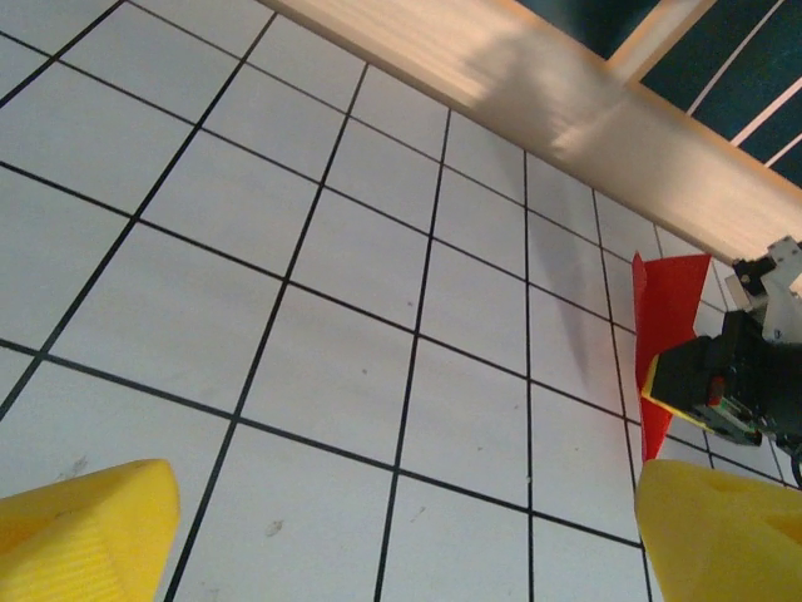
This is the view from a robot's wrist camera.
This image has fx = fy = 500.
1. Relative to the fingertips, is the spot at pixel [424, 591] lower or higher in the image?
lower
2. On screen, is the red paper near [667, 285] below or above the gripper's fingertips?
above
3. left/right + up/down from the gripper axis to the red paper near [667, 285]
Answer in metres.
right by 0.230 metres, down by 0.103 metres
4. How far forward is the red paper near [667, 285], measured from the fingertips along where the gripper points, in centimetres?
32.3 centimetres
